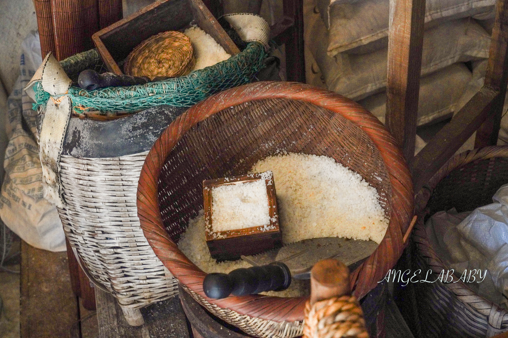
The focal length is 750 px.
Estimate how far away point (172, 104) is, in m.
1.42
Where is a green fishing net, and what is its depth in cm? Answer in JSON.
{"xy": [159, 88], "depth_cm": 136.1}
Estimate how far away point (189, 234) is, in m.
1.46
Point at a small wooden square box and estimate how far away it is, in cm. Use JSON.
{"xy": [243, 235], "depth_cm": 132.9}
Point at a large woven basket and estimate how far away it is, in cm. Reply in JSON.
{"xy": [119, 170], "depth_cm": 141.3}
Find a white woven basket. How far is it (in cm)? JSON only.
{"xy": [111, 230], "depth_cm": 147.7}
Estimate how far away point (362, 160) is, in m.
1.48
